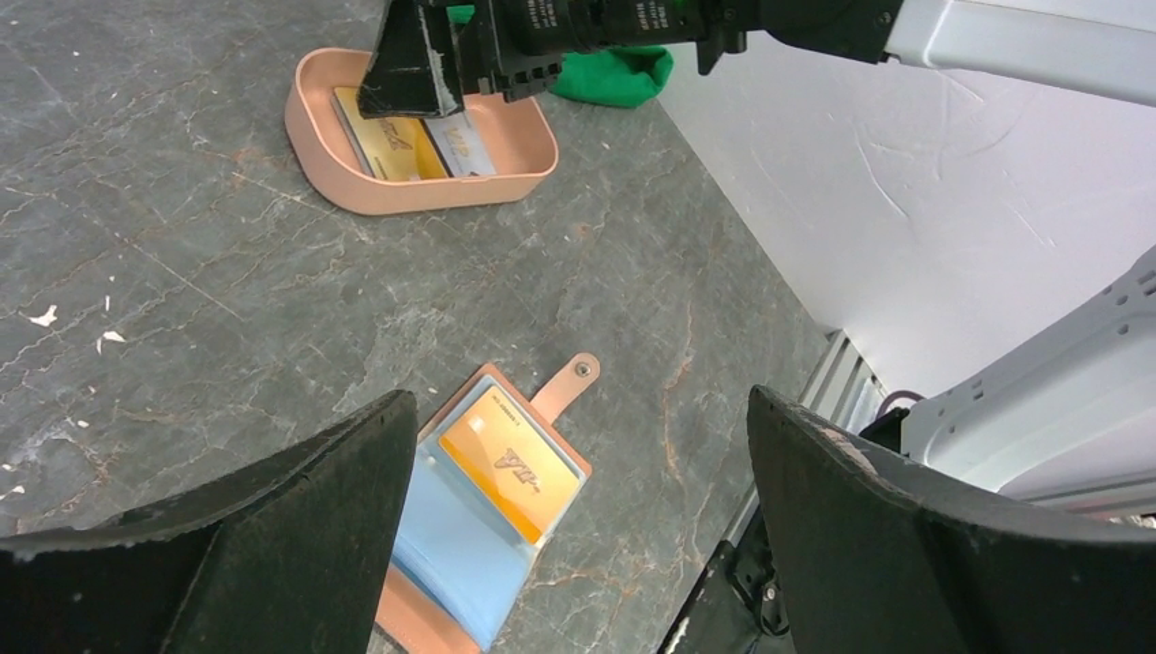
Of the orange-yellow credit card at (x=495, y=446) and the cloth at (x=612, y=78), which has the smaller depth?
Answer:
the orange-yellow credit card
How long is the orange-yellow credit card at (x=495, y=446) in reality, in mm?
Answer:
around 86 mm
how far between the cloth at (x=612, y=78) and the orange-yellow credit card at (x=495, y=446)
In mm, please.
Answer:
around 411 mm
